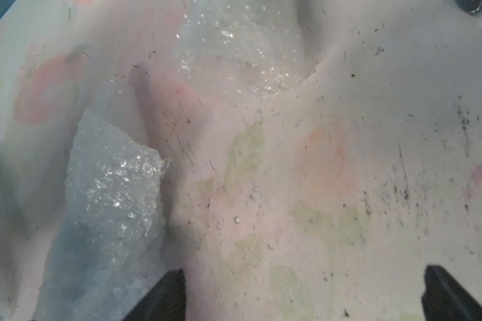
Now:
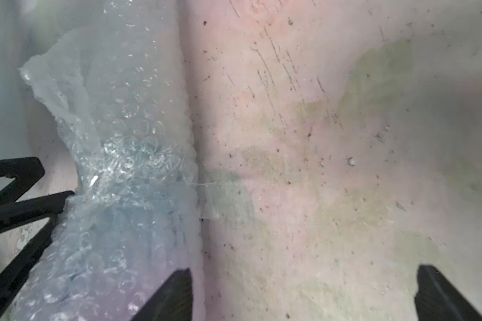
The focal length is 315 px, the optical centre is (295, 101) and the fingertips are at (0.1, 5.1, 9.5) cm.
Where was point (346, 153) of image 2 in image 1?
[233, 214]
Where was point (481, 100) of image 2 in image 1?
[305, 157]
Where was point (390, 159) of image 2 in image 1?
[260, 212]
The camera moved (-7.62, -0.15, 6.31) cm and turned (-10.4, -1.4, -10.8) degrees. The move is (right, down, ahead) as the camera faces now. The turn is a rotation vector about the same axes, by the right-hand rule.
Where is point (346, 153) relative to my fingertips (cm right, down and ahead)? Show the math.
Same point in image 1: (233, 214)
Lens distortion: small
Without the rotation = (233, 214) rotated by (10.4, 1.4, 10.8) degrees = (230, 141)
Disparity in x = 230 - 346 = -116 px
Pixels from centre = 230 - 295 = -65 px
Depth = (focal length * move right - pixels from centre * move ahead) / disparity = (315 * (-7.62) - (-65) * 6.31) / (-116) = (-2400.3 - (-410.15)) / (-116) = -1990.15 / (-116) = 17.2 cm
Right of the camera = (x - centre x) * depth / focal length = (346 - 295) * 17.2 / 315 = 2.8 cm
Down from the camera = (y - centre y) * depth / focal length = (153 - 101) * 17.2 / 315 = 2.8 cm
From the fingertips = (right, down, depth) - fingertips = (2.8, 2.8, 17.2) - (0.1, 5.1, 9.5) = (2.7, -2.3, 7.7) cm
Between the fingers? no
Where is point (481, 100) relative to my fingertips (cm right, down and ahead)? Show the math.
Same point in image 1: (305, 157)
Lens distortion: small
Without the rotation = (305, 157) rotated by (10.4, 1.4, 10.8) degrees = (307, 101)
Disparity in x = 307 - 481 = -174 px
Pixels from centre = 307 - 295 = 12 px
Depth = (focal length * move right - pixels from centre * move ahead) / disparity = (315 * (-7.62) - 12 * 6.31) / (-174) = (-2400.3 - 75.72) / (-174) = -2476.02 / (-174) = 14.2 cm
Right of the camera = (x - centre x) * depth / focal length = (481 - 295) * 14.2 / 315 = 8.4 cm
Down from the camera = (y - centre y) * depth / focal length = (100 - 101) * 14.2 / 315 = 0.0 cm
From the fingertips = (right, down, depth) - fingertips = (8.4, 0.0, 14.2) - (0.1, 5.1, 9.5) = (8.3, -5.1, 4.7) cm
Between the fingers? no
